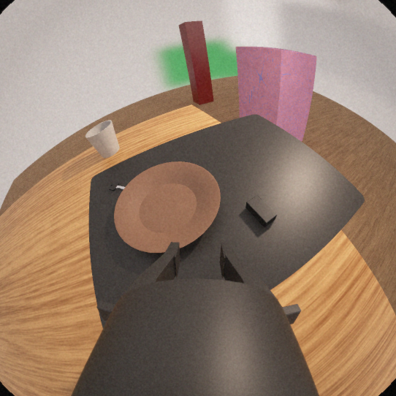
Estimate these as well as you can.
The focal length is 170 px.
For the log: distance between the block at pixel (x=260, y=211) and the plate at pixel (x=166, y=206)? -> about 13.8 centimetres
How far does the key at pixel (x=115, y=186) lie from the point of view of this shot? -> about 30.1 centimetres
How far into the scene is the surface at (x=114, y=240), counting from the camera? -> about 23.1 centimetres
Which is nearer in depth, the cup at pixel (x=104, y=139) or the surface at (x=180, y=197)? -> the surface at (x=180, y=197)
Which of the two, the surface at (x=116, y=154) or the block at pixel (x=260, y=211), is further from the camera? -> the surface at (x=116, y=154)
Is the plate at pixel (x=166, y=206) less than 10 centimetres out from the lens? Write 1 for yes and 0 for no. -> 0
